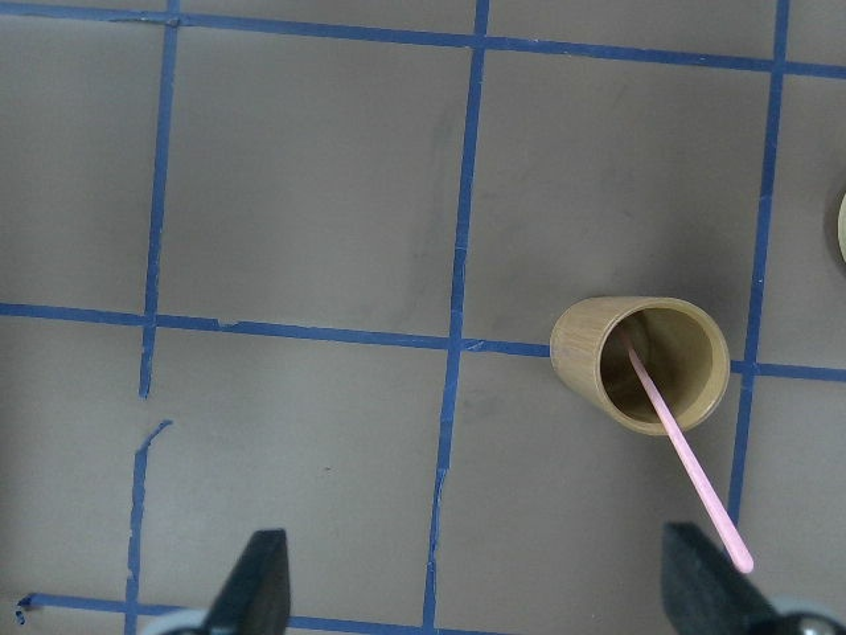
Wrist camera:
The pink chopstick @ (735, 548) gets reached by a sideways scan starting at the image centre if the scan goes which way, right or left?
right
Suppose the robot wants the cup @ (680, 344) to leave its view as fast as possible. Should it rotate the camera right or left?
left
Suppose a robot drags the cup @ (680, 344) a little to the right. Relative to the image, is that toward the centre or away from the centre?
away from the centre
